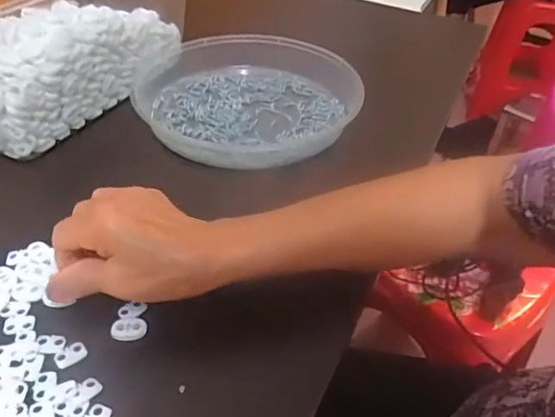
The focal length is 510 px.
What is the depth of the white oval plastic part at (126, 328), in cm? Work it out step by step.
Edges: (110, 330), (147, 329)
Actual size ≈ 2.4 cm
Apparent size = √((147 − 110)² + (330 − 329)²) = 37 px
Depth = focal length × actual size / apparent size = 510 × 2.4 / 37 = 33.1 cm
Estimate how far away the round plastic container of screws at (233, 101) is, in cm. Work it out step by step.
Edges: (131, 101), (364, 101)
Actual size ≈ 24.9 cm
Apparent size = 364 − 131 = 233 px
Depth = focal length × actual size / apparent size = 510 × 24.9 / 233 = 54.5 cm
